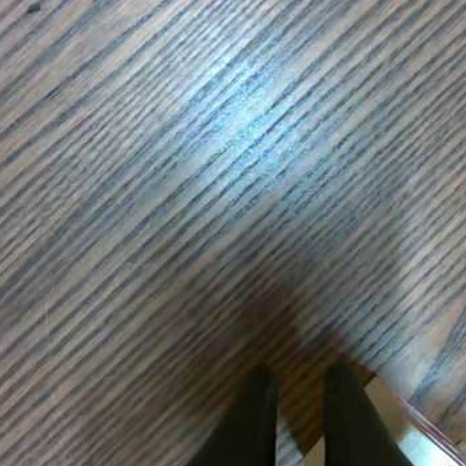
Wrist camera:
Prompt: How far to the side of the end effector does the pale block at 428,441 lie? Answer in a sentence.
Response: My estimate is 3.4 centimeters to the right.

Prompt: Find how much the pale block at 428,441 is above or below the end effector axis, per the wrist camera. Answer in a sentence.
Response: You need 2.2 centimeters down.

